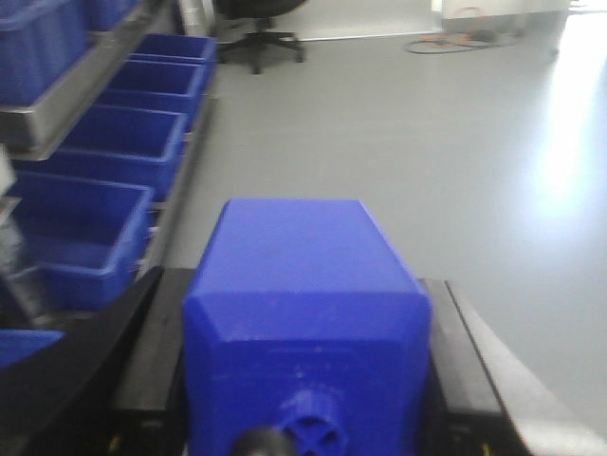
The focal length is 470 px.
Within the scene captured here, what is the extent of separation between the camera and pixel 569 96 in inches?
94.23

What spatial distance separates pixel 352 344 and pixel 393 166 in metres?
1.966

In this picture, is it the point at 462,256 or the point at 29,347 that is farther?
the point at 462,256

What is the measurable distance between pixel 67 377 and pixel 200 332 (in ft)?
0.074

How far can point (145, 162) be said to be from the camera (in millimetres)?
1437

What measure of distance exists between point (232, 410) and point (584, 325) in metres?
1.476

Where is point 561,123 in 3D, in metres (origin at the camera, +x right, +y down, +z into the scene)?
(1.254, -0.386, 2.180)

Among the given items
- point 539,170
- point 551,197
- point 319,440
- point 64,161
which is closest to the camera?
point 319,440

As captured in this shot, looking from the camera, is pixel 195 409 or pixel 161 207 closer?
pixel 195 409

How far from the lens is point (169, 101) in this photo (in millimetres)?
1838

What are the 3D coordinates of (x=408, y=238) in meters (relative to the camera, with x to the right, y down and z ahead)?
(0.404, 0.113, 1.617)

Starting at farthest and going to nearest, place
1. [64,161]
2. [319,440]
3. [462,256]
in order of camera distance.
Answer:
1. [462,256]
2. [64,161]
3. [319,440]

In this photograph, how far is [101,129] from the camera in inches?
67.66

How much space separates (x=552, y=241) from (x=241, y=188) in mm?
1161

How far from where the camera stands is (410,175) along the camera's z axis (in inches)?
76.06

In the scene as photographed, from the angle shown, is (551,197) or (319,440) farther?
(551,197)

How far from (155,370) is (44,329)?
110.1 centimetres

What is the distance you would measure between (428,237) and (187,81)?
1.246m

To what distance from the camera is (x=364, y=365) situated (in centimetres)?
8.8

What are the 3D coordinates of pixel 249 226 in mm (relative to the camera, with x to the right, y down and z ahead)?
(-11, 5, 119)

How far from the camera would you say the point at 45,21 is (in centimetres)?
94.2

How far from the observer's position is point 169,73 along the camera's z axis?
2.088 meters

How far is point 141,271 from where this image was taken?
1.250 meters
